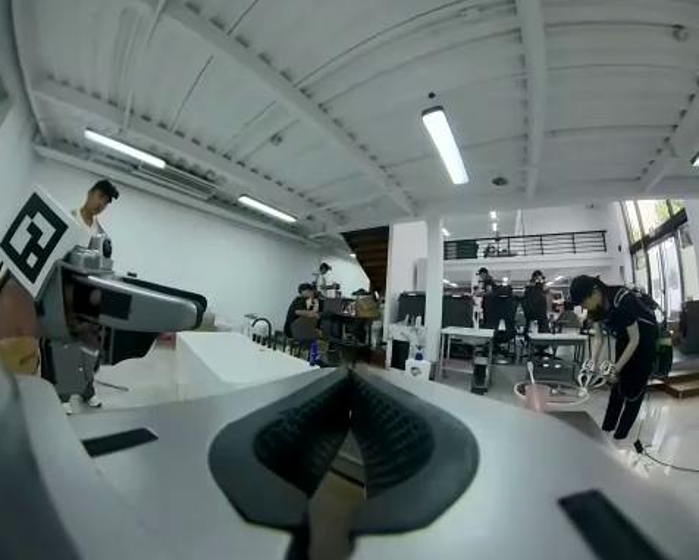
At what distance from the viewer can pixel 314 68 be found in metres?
1.454

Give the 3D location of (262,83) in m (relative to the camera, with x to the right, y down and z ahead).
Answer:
(-0.775, -1.702, 1.437)

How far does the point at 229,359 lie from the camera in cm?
172.4

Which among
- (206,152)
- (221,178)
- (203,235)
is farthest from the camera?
(203,235)

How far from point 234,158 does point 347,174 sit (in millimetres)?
1801

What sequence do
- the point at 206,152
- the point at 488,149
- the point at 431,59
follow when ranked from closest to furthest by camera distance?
the point at 431,59, the point at 488,149, the point at 206,152

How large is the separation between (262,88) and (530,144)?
289.2 cm

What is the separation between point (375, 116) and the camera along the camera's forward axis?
2.003m

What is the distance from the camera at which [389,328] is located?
140.86 inches

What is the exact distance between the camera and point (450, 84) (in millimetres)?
1455

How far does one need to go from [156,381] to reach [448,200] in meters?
5.054

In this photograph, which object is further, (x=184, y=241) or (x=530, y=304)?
(x=184, y=241)

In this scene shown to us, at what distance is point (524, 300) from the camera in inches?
116.21

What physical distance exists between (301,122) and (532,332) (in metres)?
4.088

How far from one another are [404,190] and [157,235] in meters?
4.735

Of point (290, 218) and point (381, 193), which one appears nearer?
point (381, 193)

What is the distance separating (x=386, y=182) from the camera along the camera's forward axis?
314.3 cm

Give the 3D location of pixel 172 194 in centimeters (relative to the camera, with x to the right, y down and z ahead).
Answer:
(-337.0, -153.9, 336.5)

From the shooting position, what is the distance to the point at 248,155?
2820 mm

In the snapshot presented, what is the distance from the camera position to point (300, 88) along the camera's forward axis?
168.5cm

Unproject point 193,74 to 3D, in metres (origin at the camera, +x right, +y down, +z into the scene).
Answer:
(-1.569, -1.986, 1.379)

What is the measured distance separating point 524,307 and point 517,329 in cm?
47.7
